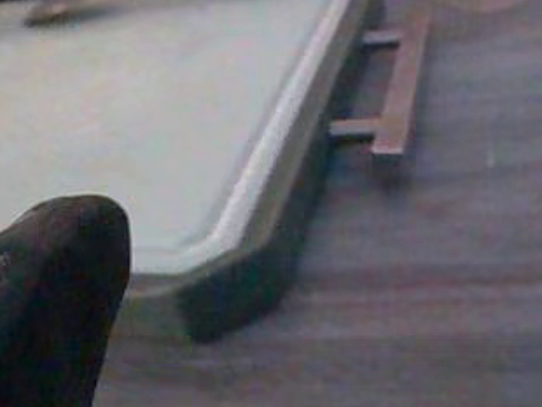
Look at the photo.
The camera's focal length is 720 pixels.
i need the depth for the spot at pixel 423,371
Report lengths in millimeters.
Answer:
around 171 mm
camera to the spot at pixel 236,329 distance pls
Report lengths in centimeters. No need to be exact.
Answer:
around 19 cm
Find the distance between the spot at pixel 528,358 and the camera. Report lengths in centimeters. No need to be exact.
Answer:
around 17 cm
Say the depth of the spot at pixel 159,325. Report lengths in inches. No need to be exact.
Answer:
around 8 in
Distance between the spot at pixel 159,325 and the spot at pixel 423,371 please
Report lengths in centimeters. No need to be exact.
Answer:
around 7 cm
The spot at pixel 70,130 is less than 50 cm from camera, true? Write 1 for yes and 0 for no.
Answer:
1
